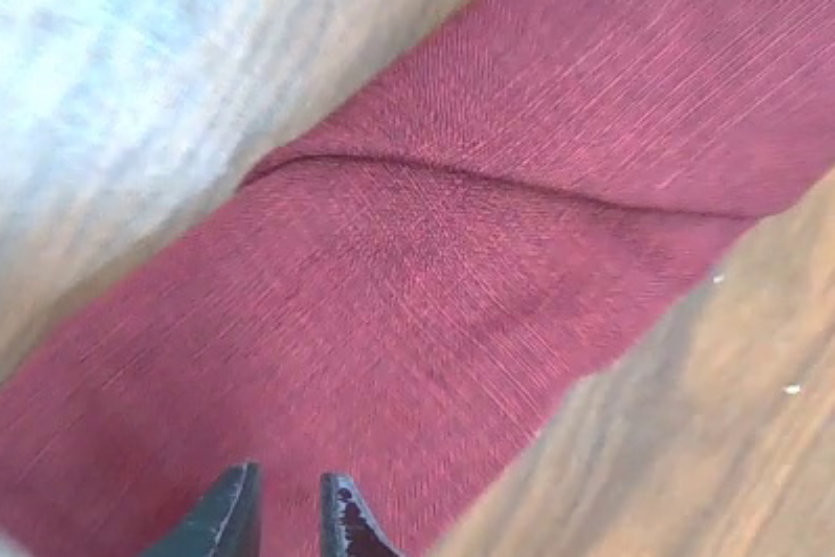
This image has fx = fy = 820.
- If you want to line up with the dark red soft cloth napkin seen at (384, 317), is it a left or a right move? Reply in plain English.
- Right, I think.
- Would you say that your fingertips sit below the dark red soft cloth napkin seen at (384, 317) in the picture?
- Yes.
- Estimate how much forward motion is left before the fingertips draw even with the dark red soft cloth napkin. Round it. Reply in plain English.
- Around 0.05 m to go.
